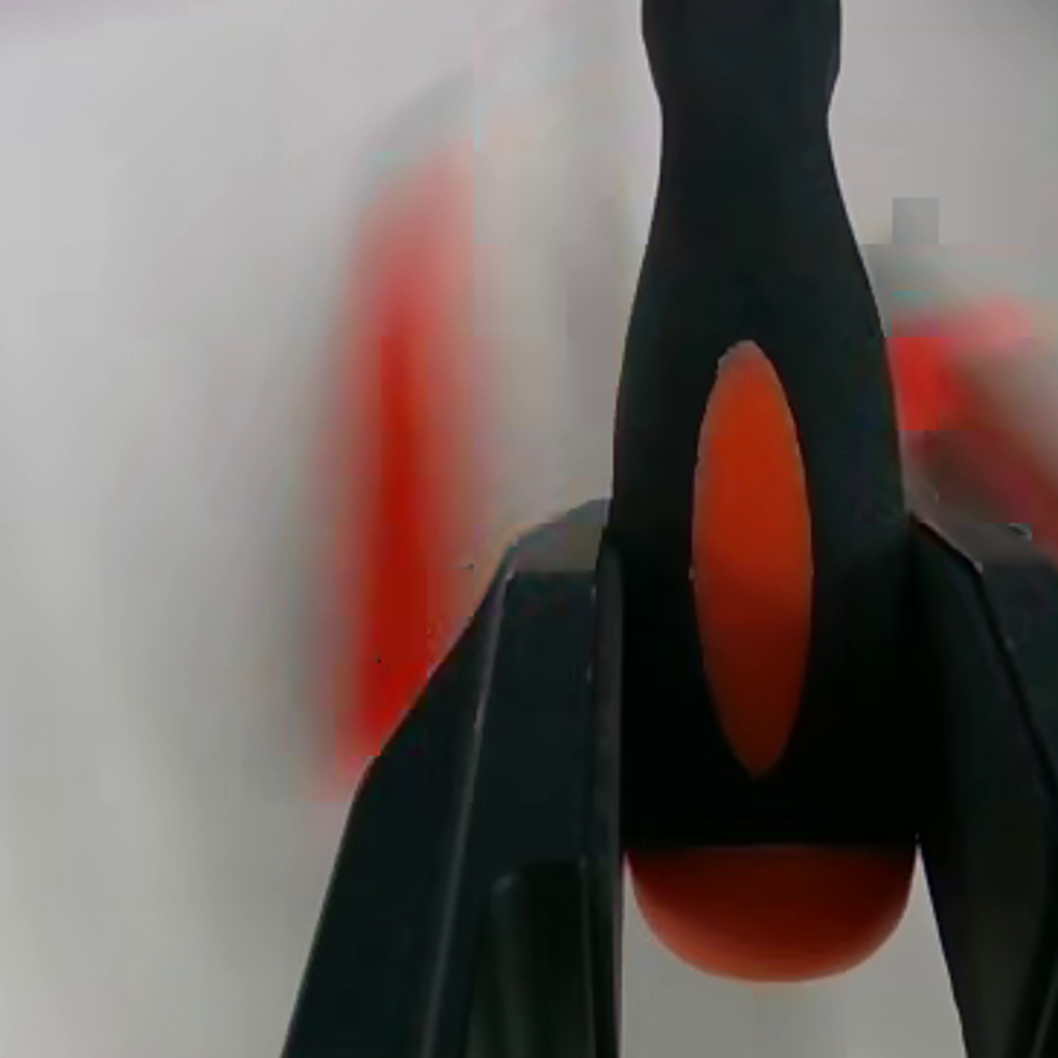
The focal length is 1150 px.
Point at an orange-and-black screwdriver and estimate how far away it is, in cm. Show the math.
Position in the image: (754, 507)
Edge pixels: (624, 380), (889, 378)
Size in the image = √((889 − 624)² + (380 − 378)²) = 265 px
Actual size ≈ 1.9 cm
Depth = focal length × actual size ÷ size in the image = 1150 × 1.9 ÷ 265 = 8.2 cm
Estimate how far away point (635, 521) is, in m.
0.081
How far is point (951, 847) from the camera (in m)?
0.071
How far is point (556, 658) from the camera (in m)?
0.068
